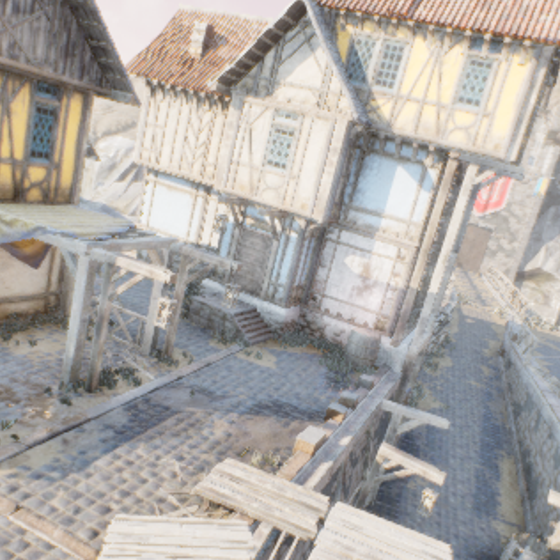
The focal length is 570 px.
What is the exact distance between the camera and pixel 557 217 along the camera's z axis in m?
50.0

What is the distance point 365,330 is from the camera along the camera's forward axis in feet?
57.9

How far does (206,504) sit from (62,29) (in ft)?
34.2

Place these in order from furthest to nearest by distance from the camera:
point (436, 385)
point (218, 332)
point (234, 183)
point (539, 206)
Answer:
point (539, 206), point (436, 385), point (234, 183), point (218, 332)

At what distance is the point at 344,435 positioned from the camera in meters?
12.6

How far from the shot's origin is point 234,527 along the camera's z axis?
325 inches

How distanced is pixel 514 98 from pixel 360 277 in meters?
6.65

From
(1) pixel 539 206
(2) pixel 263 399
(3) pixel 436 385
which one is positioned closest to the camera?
(2) pixel 263 399

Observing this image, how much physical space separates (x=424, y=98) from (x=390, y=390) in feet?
27.5

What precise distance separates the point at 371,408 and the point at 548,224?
42374mm

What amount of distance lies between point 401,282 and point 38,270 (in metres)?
10.4

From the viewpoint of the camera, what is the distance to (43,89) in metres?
13.2

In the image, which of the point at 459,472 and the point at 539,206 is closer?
the point at 459,472

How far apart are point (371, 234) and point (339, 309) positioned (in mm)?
2639

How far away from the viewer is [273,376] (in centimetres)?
1503

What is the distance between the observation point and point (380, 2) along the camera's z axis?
16.6m

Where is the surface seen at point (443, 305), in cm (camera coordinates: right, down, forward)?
(891, 147, 3031)

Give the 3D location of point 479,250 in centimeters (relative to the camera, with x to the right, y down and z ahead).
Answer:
(1773, -244, 4991)

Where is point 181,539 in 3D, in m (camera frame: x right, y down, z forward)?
(-1.37, 3.67, 7.77)

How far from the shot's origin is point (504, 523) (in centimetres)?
1636

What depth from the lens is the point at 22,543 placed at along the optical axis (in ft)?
24.0

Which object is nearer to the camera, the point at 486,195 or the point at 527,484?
the point at 527,484

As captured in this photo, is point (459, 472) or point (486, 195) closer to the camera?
point (459, 472)
